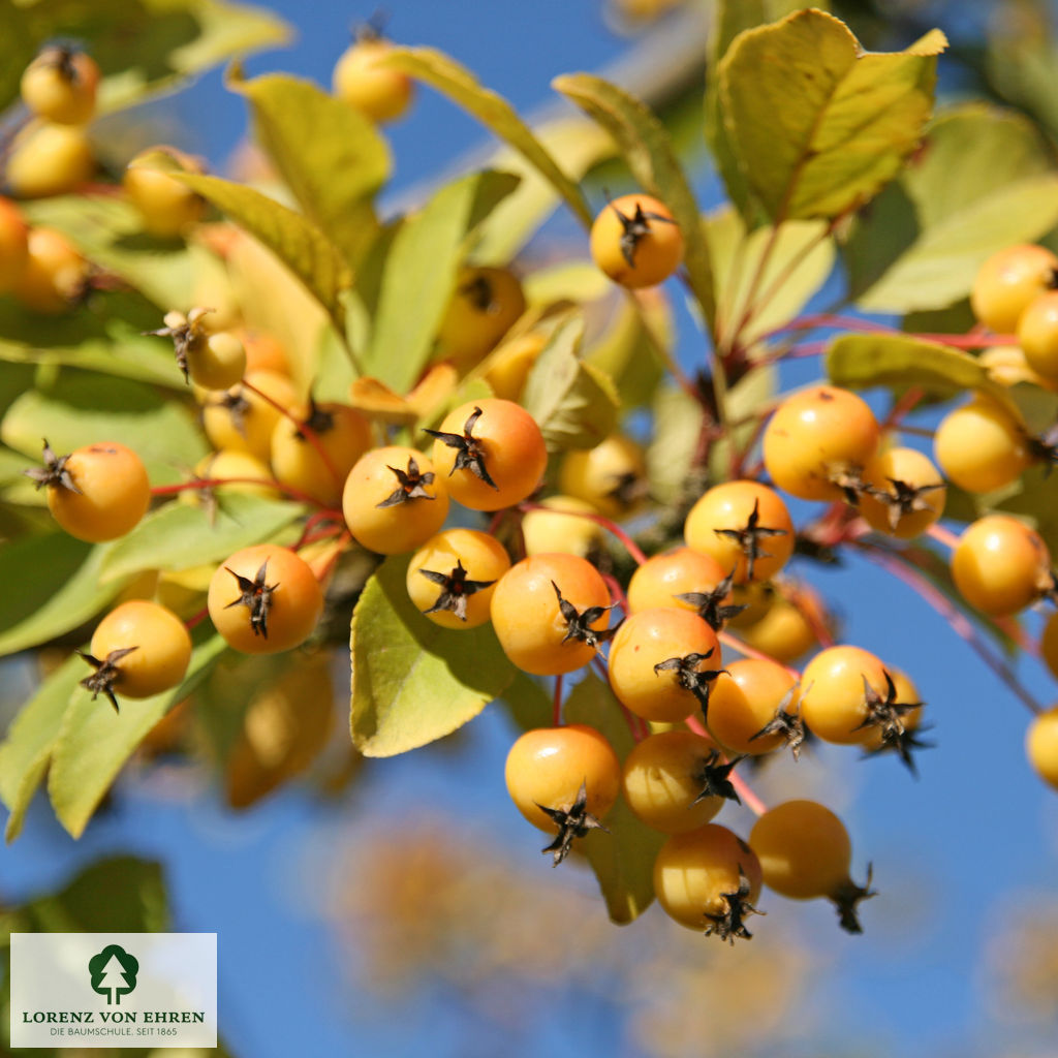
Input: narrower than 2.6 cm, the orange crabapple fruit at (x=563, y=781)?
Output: yes
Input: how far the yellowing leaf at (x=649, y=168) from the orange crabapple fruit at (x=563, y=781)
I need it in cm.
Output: 7.5
